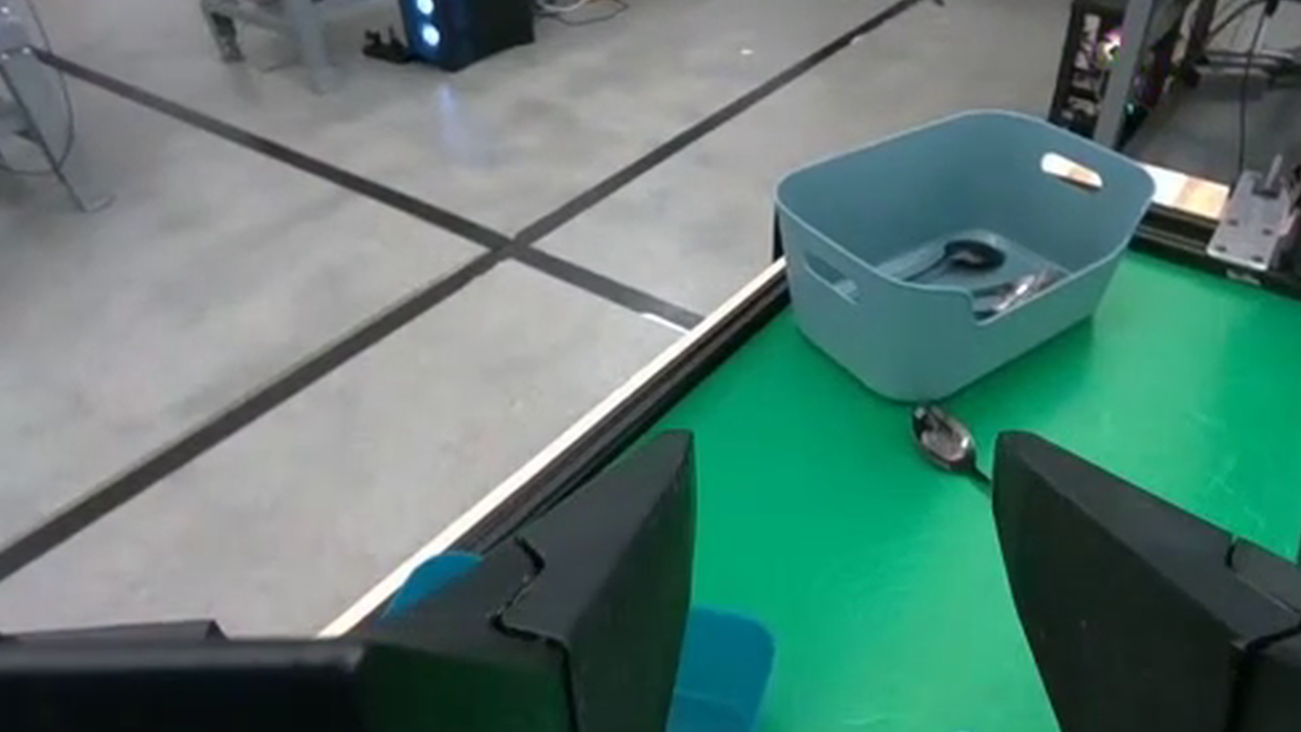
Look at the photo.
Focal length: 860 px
Q: If this photo were printed as a transparency, would the spoon @ (945,440) appear on the left or right when viewed face-up?
A: right
Q: Hit the spoon @ (945,440) sideways toward the nearest side edge of the frame. Which way is that, right or left?
A: right
